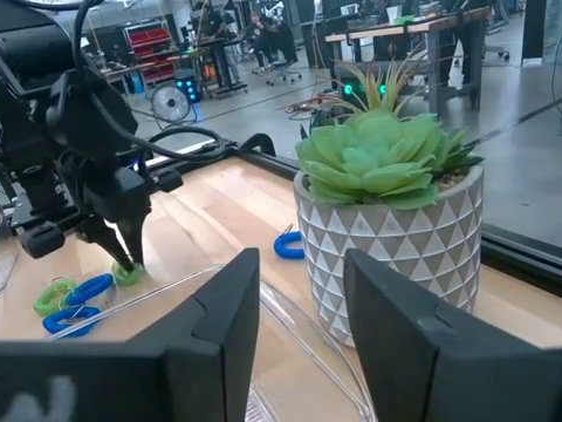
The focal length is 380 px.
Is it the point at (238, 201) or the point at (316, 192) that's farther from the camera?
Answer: The point at (238, 201).
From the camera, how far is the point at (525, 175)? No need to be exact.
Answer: About 2276 mm from the camera.
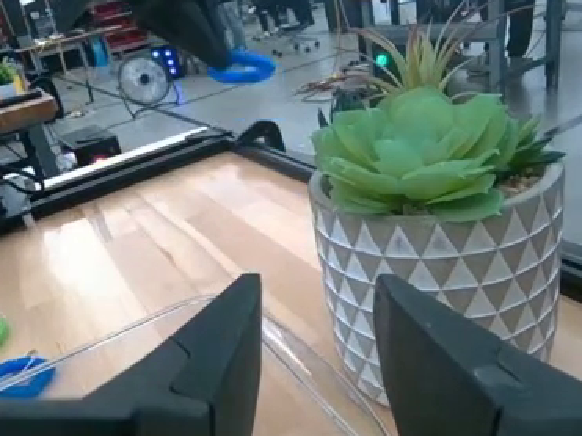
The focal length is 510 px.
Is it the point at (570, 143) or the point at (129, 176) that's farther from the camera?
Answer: The point at (570, 143).
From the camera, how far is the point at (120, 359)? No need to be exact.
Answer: About 376 mm from the camera.
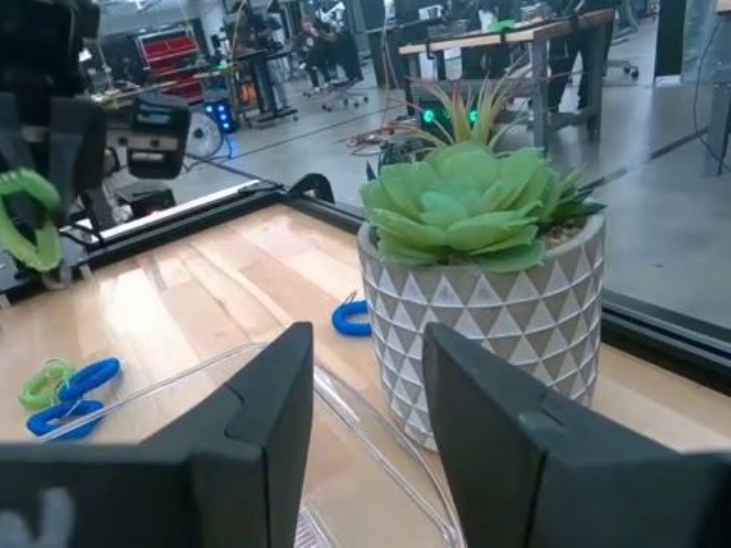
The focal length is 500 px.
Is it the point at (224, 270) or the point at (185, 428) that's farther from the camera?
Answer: The point at (224, 270).
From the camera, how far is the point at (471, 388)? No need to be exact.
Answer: About 81 mm from the camera.
